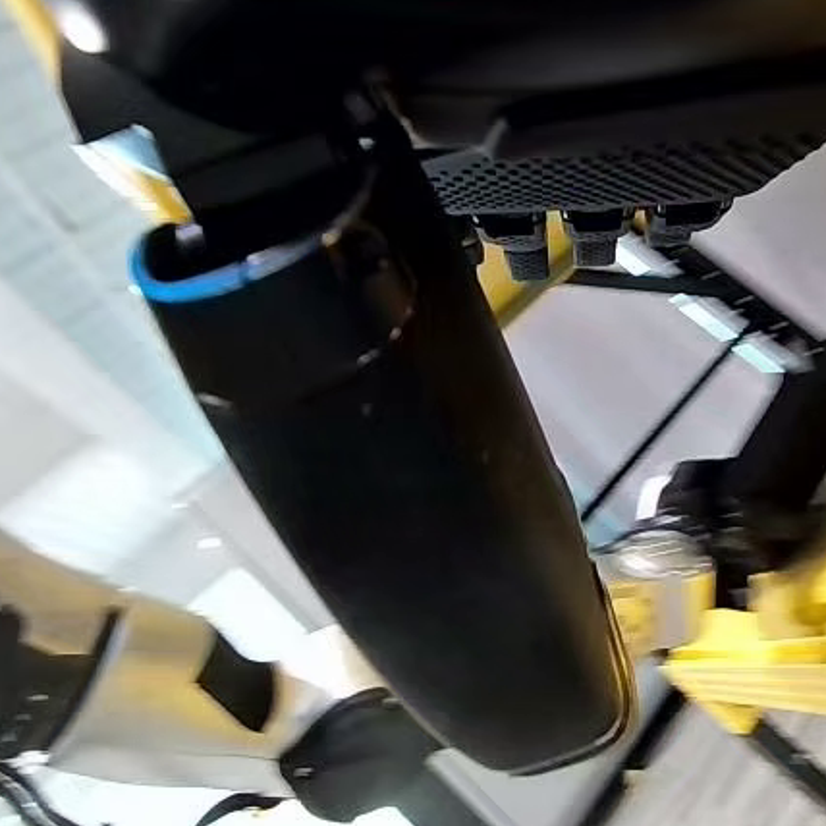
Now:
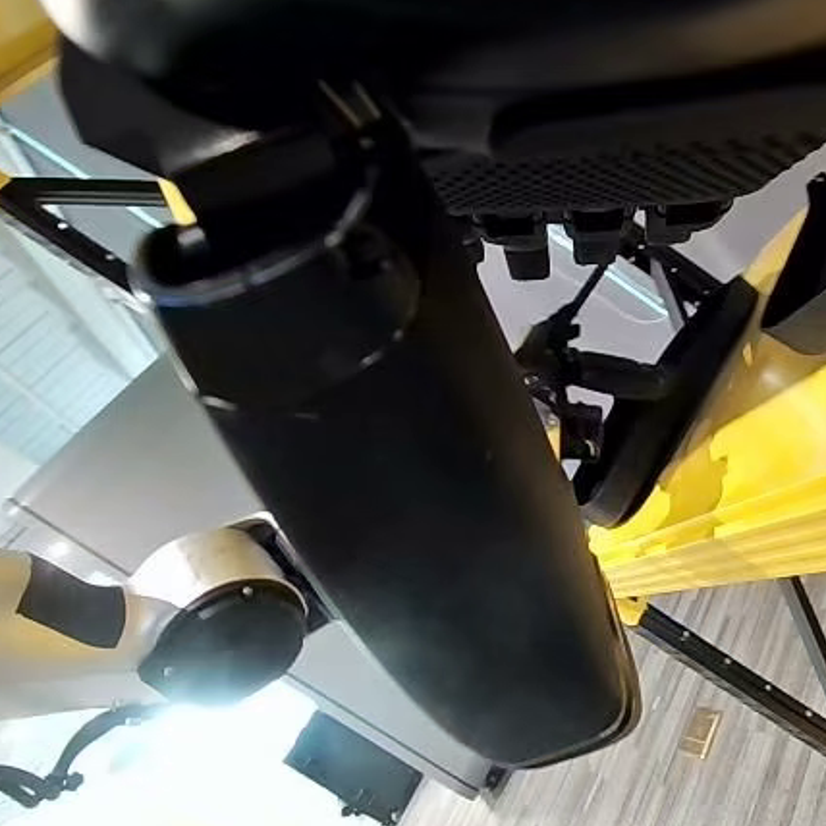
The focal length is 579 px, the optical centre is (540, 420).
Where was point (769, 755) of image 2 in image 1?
out of view
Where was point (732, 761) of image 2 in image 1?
out of view
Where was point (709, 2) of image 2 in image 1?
on the gripper
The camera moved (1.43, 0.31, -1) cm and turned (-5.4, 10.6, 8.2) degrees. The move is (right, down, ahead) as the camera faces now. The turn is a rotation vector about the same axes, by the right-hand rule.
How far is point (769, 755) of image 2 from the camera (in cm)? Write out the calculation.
Same point in image 1: out of view, so can't triangulate
Depth ≈ 104.6 cm
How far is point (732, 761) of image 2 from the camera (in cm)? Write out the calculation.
Same point in image 1: out of view, so can't triangulate
Depth ≈ 111.7 cm
